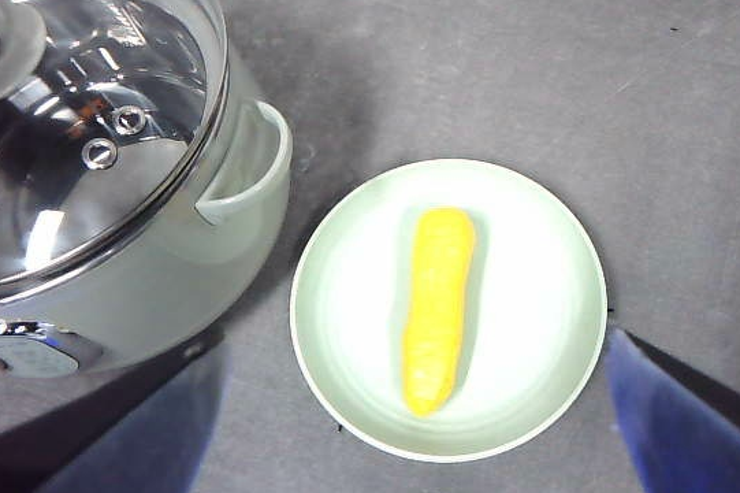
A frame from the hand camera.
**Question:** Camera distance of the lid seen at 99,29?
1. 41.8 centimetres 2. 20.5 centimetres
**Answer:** 1.

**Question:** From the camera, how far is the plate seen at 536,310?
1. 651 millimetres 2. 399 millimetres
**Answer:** 2.

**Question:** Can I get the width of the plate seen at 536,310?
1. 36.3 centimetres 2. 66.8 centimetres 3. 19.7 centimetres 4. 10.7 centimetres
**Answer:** 3.

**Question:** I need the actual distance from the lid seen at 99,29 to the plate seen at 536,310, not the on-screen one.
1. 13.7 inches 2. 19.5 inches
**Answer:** 1.

